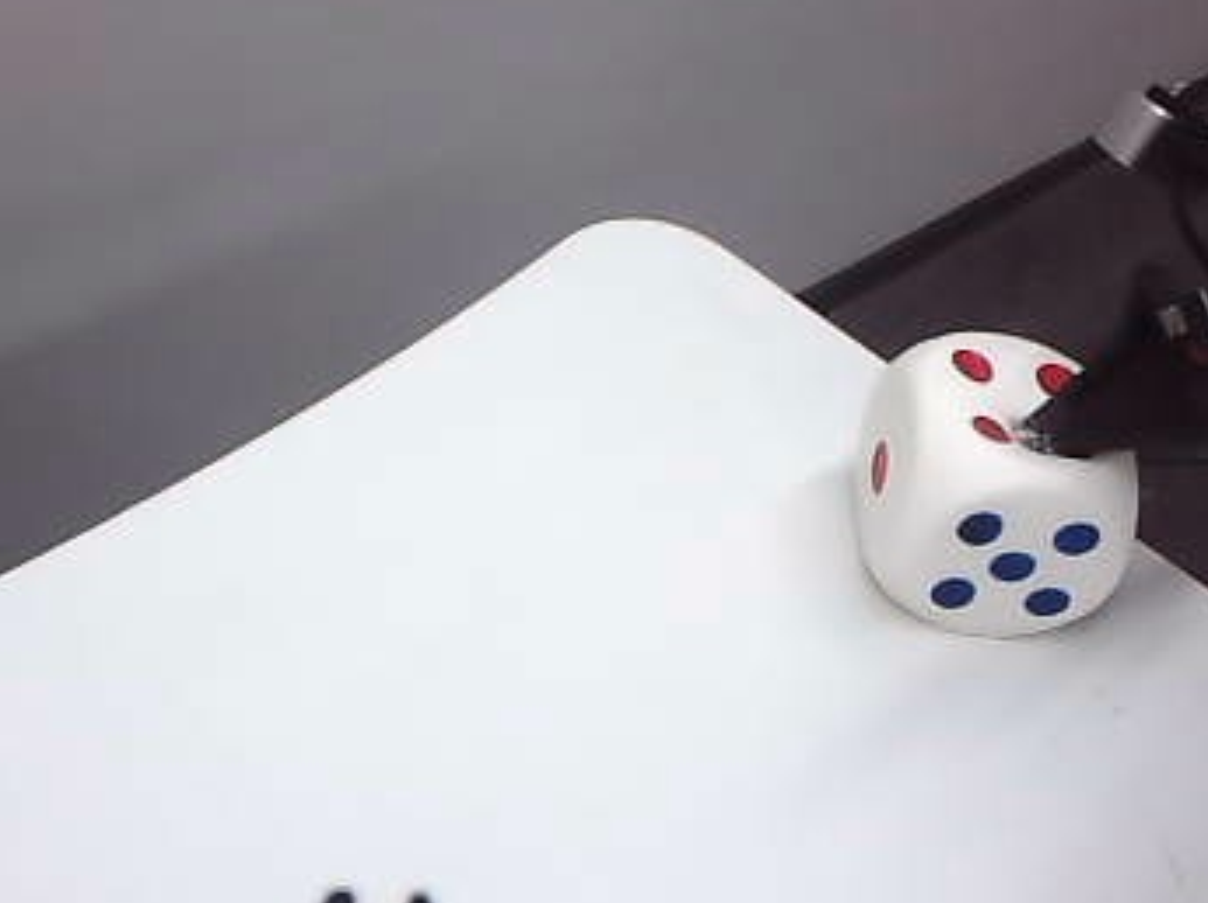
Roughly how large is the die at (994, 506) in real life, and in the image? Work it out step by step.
Actual size ~ 11.1 cm
Endpoints: (994, 334), (994, 635)
Size in pixels = 635 - 334 = 301 px
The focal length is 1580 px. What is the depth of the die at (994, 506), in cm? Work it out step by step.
Depth = focal length * actual size / size in pixels = 1580 * 11.1 / 301 = 58.3 cm
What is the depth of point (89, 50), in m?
0.869
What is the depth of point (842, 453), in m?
0.658
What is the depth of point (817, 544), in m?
0.614
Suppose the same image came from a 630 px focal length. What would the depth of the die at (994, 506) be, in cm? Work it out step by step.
Depth = focal length * actual size / size in pixels = 630 * 11.1 / 301 = 23.2 cm
